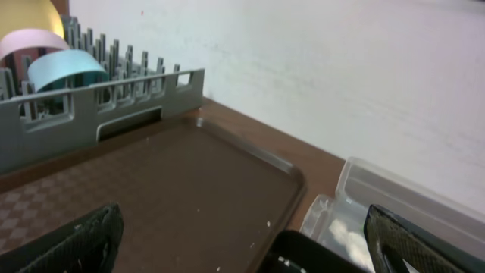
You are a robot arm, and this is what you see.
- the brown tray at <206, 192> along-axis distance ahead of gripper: 22.6 cm.
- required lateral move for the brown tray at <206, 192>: Left.
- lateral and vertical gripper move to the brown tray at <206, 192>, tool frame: Left: 5.2 cm and down: 15.9 cm.
